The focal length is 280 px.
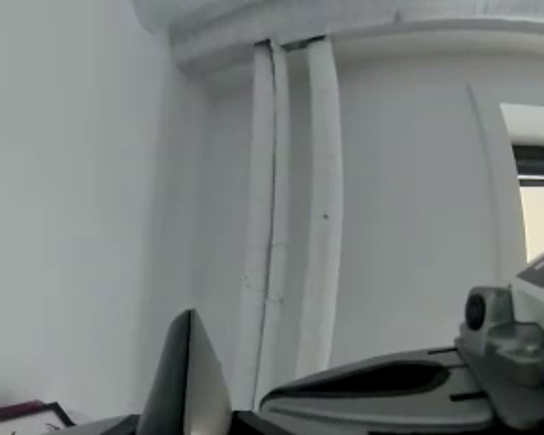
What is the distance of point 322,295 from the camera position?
0.73 m

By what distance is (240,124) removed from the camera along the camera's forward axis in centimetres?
119.6

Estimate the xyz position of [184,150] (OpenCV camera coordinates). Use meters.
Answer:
(-0.318, -0.262, 1.032)

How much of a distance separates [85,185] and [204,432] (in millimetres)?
678

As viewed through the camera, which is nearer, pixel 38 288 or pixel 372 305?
pixel 38 288

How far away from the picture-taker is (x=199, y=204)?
3.617 ft

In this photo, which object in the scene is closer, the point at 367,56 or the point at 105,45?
the point at 105,45

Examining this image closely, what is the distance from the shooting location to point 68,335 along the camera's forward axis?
480mm

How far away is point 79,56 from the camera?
58.0 cm

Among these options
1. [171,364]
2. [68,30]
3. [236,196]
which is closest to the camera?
[171,364]

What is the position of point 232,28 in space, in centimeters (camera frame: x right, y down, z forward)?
(-10.3, -67.8, 94.7)

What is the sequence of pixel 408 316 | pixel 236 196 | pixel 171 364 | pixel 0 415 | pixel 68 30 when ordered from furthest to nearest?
pixel 236 196 → pixel 408 316 → pixel 68 30 → pixel 0 415 → pixel 171 364

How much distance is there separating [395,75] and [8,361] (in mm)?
1475

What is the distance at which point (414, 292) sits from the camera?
86.6 centimetres

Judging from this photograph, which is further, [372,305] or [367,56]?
[367,56]

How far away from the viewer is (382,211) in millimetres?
962

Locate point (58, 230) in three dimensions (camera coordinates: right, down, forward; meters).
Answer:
(-0.453, 0.014, 0.495)

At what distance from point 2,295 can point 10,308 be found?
0.03m

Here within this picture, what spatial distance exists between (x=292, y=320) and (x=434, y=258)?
499mm

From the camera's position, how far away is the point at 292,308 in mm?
757

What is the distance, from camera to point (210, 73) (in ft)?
3.86

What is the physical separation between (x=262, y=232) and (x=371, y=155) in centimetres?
49.6

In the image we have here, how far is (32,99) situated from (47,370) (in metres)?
0.60
